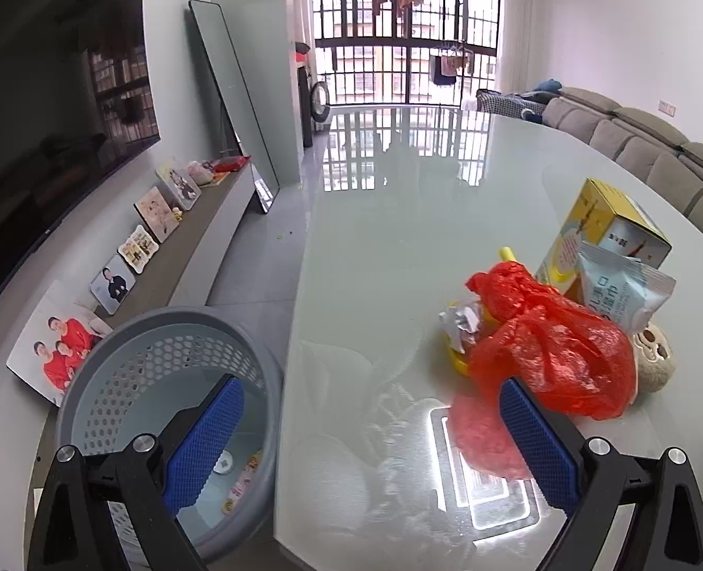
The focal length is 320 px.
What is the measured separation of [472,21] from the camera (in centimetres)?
274.7

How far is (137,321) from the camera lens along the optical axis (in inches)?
11.83

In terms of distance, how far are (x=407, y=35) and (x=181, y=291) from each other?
381.5 cm

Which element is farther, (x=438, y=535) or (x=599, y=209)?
(x=599, y=209)

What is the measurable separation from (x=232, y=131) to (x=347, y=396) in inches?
73.20

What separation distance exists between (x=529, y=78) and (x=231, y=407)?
175.59 inches

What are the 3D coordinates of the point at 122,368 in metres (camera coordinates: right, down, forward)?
(-0.273, 0.097, 0.299)

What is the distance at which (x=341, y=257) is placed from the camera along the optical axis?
332mm

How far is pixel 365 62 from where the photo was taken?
318.5 centimetres

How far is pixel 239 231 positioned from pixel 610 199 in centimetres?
190.6

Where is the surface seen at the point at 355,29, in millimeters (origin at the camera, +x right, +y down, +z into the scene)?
(-11, -3015, 2883)

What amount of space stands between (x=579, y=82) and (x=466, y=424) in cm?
366.4

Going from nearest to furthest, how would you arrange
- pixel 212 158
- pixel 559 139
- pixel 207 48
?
pixel 559 139, pixel 207 48, pixel 212 158

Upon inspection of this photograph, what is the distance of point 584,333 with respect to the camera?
0.133m

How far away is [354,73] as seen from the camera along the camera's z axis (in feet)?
10.730

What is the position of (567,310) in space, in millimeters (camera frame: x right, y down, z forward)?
(123, 14, 153)

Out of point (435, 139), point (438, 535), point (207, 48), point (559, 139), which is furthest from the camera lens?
point (207, 48)

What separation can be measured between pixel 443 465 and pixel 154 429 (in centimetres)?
37.1

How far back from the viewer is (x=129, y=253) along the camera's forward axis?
89.6cm

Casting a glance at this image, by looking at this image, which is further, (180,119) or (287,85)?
(287,85)

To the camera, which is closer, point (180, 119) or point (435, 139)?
point (435, 139)

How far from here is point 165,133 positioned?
47.99 inches

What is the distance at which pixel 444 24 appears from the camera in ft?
9.212
